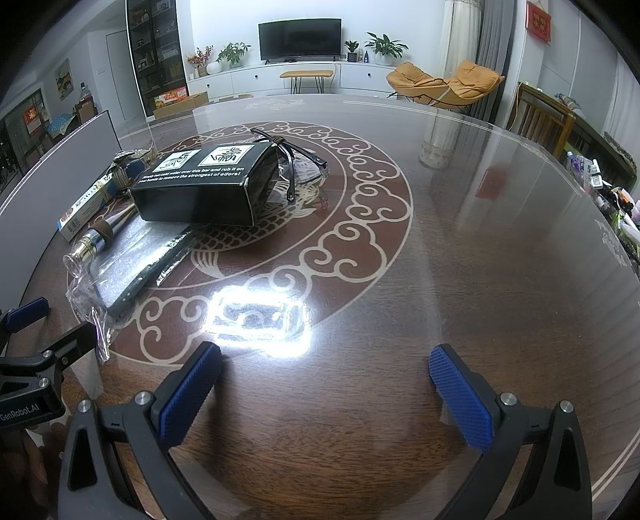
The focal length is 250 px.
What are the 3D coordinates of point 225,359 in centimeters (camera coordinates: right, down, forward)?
(-4.8, 4.1, 11.2)

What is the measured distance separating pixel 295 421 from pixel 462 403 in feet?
0.228

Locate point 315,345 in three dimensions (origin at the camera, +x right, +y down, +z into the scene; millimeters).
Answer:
(-4, 33, 117)

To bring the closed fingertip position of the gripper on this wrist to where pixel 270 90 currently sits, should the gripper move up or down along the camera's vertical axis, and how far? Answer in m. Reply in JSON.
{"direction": "up", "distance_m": 2.224}

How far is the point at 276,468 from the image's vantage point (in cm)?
8.3

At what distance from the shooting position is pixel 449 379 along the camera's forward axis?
8.7cm

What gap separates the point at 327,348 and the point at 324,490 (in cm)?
6.9

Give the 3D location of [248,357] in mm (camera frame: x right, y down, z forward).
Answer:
(-36, 39, 112)

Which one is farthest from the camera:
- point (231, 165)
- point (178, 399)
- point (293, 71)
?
point (293, 71)

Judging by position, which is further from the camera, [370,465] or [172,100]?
[172,100]

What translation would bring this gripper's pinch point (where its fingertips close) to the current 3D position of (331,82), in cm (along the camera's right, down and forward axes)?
(10.7, -227.2, 208.3)

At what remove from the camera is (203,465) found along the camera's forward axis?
0.271 ft

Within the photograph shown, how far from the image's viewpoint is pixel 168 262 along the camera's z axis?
146 millimetres

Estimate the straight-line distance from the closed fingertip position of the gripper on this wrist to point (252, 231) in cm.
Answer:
8.8

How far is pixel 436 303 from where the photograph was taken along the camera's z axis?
0.423ft

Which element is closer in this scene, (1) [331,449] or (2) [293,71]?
(1) [331,449]

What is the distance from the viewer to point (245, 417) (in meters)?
0.096

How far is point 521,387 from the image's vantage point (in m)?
0.093

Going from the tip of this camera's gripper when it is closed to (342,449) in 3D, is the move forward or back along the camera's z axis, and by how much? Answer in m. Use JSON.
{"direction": "back", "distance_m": 0.041}

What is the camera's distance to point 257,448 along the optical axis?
0.088 meters

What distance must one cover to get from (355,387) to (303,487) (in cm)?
5.4

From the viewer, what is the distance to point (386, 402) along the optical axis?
3.93 inches

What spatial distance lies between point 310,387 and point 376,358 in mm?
34

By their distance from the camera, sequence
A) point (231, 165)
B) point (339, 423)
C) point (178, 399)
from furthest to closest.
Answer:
point (231, 165) > point (339, 423) > point (178, 399)

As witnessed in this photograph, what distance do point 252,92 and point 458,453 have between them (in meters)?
3.268

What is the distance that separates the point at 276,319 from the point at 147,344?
3.12 inches

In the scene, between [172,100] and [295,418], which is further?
[172,100]
